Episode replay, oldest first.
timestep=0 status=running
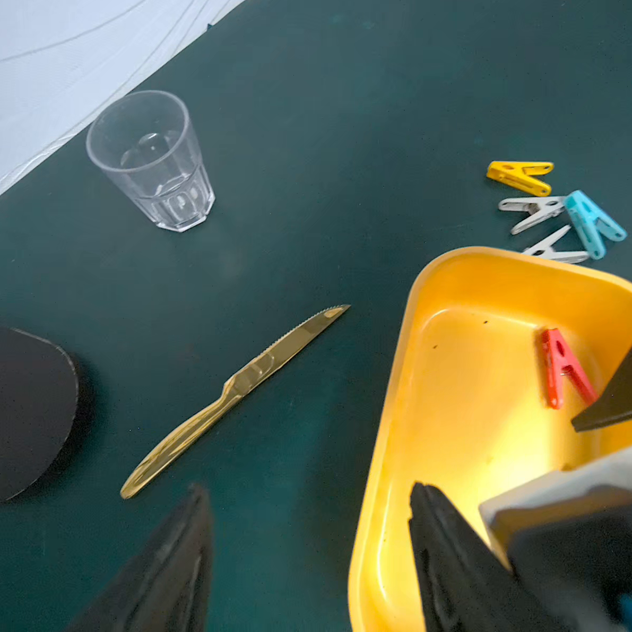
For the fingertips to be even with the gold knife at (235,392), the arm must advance 163 mm.
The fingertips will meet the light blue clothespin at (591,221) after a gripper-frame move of 234 mm right, 12 mm up and 237 mm forward.
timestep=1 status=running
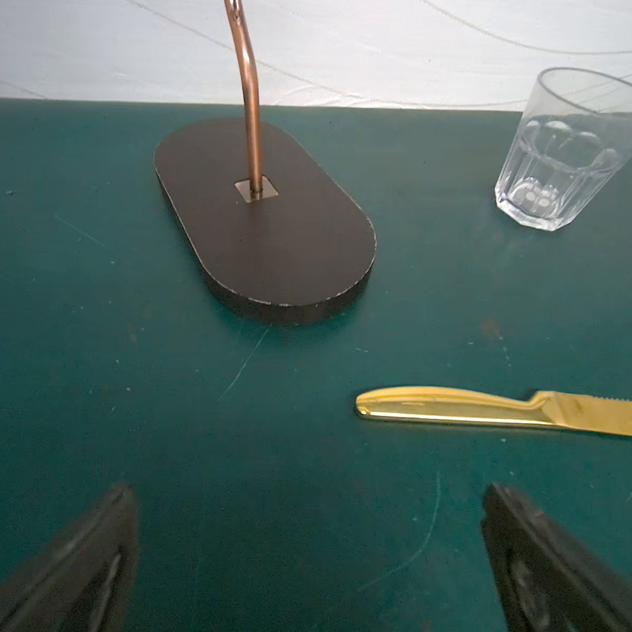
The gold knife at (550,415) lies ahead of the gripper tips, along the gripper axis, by 81 mm.
